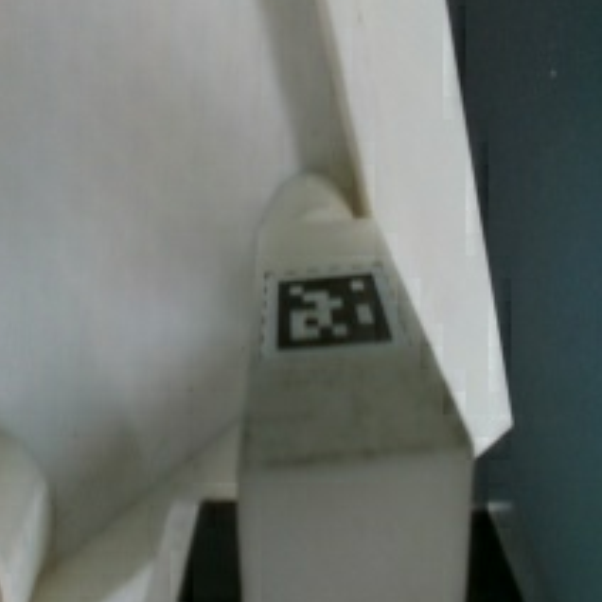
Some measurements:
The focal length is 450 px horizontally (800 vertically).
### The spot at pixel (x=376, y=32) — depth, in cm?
11.1 cm

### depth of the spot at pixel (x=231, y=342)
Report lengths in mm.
150 mm

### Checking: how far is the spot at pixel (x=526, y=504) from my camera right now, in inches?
7.1 in

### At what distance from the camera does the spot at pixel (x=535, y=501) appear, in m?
0.181 m

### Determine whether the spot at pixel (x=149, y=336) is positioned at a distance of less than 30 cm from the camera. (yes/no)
yes

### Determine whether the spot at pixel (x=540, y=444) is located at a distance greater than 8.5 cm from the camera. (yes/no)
yes

